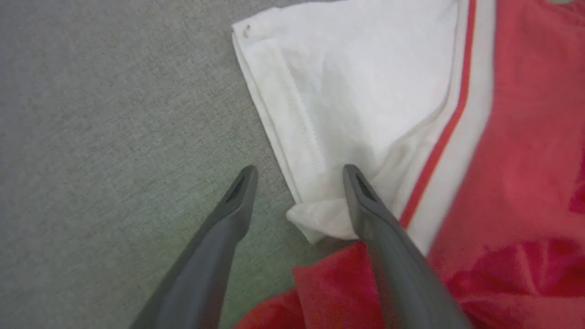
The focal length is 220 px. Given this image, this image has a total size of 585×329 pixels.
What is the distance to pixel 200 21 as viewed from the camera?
0.11 meters

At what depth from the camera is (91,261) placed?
99mm

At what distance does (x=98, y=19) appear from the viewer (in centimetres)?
10.8

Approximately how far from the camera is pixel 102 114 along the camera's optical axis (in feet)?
0.34

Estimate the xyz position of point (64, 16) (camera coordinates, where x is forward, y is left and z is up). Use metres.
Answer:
(0.109, 0.117, 0.073)

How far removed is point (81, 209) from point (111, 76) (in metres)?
0.06

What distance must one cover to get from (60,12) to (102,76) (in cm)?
4.7

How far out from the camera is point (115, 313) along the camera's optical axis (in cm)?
9.9

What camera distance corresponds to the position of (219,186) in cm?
10.3

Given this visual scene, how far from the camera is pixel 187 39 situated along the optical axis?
0.11 m

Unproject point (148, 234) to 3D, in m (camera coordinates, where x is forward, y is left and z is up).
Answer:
(0.101, 0.065, -0.036)

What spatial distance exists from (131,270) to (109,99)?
0.265 ft

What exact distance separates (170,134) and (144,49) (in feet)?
0.15

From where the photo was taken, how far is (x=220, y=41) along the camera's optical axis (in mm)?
107

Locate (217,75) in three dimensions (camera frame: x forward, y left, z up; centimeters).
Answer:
(10.6, 3.5, 3.9)

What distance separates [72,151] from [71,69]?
41mm

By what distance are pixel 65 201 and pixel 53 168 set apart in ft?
0.06

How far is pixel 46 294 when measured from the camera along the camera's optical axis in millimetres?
98
